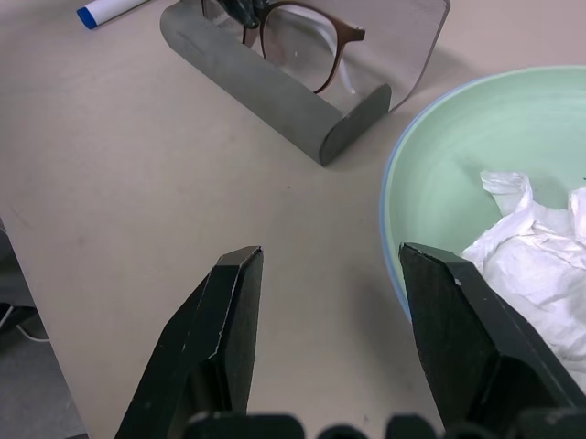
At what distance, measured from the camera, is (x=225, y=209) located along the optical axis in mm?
155

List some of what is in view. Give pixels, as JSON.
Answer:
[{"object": "glasses", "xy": [302, 41]}]

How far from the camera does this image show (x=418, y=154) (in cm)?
14.0

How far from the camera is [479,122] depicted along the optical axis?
0.15m

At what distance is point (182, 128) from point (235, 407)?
149 millimetres

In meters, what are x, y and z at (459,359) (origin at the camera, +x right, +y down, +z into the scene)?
(0.030, 0.025, 0.062)

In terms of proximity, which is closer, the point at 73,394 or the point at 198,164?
the point at 73,394

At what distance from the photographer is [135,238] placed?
0.15 m

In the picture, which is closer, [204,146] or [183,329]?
[183,329]

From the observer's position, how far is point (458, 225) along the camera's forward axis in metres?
0.13

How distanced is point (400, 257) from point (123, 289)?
0.341ft

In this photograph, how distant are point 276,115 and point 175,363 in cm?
13.2

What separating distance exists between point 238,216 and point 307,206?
0.03 meters

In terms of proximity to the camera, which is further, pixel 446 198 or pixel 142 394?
pixel 446 198

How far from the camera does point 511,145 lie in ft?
0.50

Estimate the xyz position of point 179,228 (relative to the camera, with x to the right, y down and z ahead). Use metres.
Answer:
(-0.047, 0.004, 0.152)

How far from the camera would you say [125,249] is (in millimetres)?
147

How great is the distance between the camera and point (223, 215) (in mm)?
154
